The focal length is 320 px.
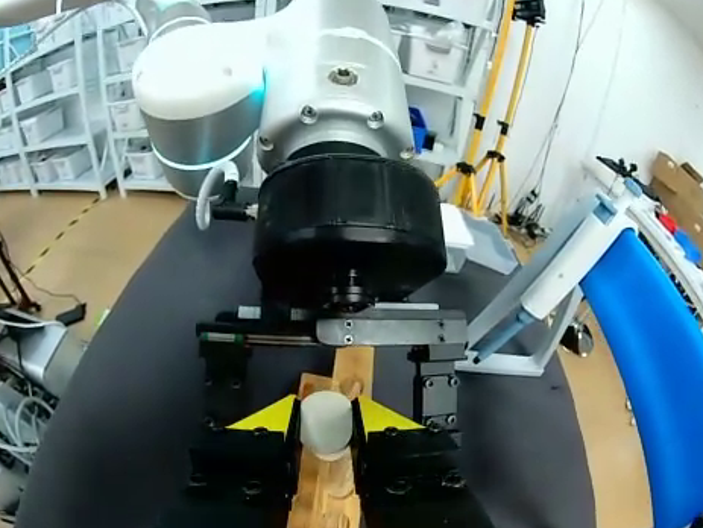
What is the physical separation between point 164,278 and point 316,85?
0.409 m

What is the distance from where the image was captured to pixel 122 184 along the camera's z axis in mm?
1943

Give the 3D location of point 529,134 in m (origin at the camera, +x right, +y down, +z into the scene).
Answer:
(1.346, -0.988, 2.008)

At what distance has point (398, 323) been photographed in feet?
0.475

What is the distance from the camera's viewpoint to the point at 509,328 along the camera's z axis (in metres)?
0.270

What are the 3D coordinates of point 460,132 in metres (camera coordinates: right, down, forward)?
(0.764, -0.912, 2.002)

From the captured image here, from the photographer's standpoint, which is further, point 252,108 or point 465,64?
point 465,64

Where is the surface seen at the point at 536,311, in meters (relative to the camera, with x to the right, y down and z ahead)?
(0.161, 0.039, 0.242)

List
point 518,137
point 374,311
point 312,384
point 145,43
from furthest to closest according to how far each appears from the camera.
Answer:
point 518,137, point 145,43, point 312,384, point 374,311

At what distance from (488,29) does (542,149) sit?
119.8cm

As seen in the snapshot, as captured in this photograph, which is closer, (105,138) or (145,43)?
(145,43)

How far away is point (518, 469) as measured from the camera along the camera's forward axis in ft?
0.920

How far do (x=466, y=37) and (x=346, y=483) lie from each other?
7.345ft

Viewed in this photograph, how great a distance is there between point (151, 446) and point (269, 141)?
0.319 metres

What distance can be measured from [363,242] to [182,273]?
452mm

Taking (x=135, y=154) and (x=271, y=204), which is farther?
(x=135, y=154)

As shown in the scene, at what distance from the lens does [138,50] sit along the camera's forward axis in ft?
4.419

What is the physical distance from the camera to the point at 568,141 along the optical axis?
1.996 metres

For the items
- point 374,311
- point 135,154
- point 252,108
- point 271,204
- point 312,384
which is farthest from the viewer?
point 135,154

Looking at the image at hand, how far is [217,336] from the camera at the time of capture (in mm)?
142

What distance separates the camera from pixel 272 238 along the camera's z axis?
9.2 cm

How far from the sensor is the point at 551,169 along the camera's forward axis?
2168 mm

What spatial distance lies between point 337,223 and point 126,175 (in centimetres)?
272.0
